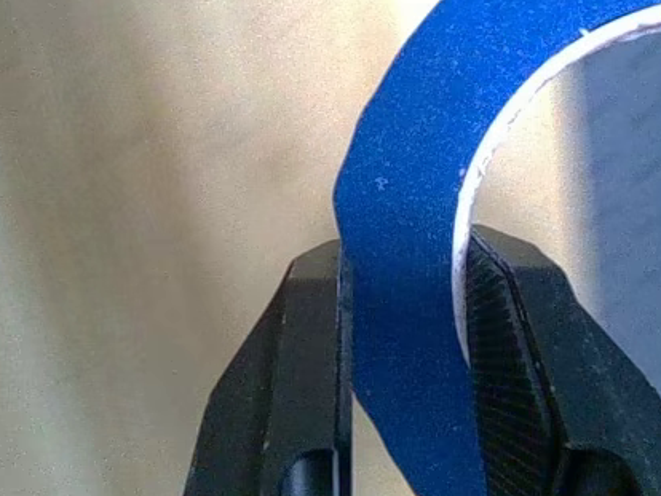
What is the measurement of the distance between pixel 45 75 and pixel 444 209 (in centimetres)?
10.5

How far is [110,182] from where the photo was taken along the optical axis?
159 mm

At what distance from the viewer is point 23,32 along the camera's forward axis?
5.58 inches

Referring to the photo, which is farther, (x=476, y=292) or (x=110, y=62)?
(x=110, y=62)

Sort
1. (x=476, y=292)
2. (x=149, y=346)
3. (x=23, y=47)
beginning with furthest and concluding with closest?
(x=149, y=346)
(x=23, y=47)
(x=476, y=292)

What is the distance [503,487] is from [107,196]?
0.12 meters

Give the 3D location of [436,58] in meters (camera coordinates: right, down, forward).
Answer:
(0.016, -0.029, 0.093)

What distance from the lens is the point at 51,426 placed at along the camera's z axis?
15.7 cm

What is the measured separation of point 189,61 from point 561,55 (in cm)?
10.9

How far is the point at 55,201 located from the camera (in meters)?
0.15

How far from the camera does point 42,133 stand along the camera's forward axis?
5.79 inches

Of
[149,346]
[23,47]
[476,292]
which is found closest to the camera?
[476,292]

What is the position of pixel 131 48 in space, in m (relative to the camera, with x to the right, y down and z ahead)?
(-0.051, -0.052, 0.160)

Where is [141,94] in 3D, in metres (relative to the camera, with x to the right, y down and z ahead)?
(-0.049, -0.040, 0.162)

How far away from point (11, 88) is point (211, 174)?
5.6 cm

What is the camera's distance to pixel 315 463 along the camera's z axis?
0.205 ft

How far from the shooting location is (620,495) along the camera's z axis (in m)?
0.06

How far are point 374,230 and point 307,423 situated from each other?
0.04 metres

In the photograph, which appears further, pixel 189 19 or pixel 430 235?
pixel 189 19

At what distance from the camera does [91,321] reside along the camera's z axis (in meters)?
0.16

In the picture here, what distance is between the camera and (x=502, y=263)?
0.09m

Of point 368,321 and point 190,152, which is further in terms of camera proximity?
point 190,152
